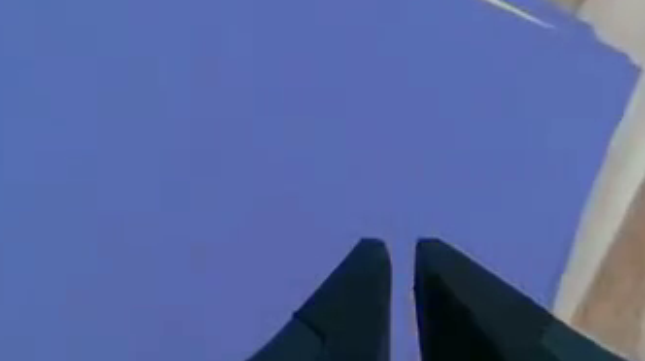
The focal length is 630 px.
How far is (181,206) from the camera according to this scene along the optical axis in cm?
23.9

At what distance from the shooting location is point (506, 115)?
26.4cm

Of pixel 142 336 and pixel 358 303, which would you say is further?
pixel 142 336

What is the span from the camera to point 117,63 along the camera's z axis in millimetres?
229

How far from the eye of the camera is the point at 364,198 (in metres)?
0.254

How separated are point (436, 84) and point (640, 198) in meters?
0.115

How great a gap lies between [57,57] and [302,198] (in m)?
0.102

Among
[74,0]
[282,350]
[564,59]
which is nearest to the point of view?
[282,350]

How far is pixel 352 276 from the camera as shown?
8.9cm

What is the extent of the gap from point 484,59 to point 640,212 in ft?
0.348

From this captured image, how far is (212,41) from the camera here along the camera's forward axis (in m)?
0.235

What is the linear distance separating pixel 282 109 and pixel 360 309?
17.4cm

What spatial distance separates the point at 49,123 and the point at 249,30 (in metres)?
0.079

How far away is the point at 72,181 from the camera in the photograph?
23.0cm

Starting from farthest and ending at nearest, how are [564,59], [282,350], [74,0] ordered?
[564,59] → [74,0] → [282,350]

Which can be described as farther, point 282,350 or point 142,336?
point 142,336

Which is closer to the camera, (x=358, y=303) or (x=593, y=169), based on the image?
(x=358, y=303)

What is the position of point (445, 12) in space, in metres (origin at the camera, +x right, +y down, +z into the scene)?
(0.051, -0.069, 0.253)

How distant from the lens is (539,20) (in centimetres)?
26.2

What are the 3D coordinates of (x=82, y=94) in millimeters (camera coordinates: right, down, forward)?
(-85, -31, 227)

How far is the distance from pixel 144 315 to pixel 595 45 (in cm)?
21.8

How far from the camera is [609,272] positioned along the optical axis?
28.5cm

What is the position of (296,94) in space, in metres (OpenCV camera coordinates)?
(-0.010, -0.034, 0.244)
